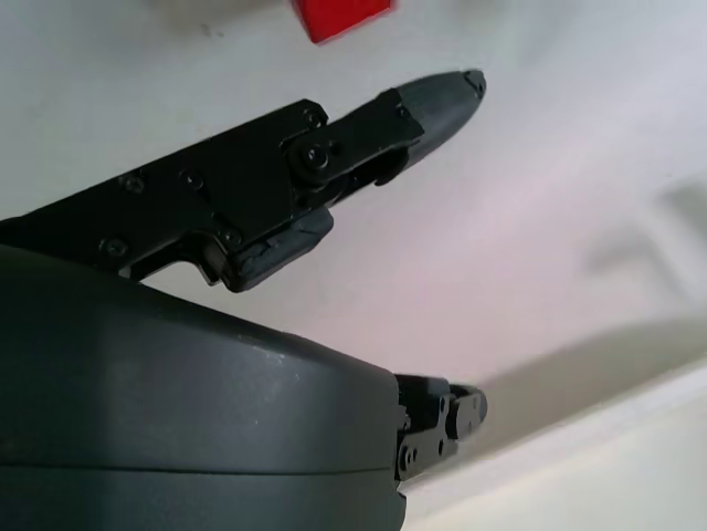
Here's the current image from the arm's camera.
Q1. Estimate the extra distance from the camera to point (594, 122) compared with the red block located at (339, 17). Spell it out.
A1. Eight inches.

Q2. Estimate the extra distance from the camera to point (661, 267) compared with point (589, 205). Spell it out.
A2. Six inches.

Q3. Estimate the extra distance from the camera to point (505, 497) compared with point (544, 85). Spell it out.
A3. Ten inches.

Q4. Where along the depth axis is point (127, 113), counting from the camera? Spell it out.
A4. Ten inches.

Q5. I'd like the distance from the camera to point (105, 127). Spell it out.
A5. Ten inches.

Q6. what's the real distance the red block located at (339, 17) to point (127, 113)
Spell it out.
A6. Six inches.

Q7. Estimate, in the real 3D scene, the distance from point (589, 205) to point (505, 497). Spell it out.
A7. Seventeen inches.

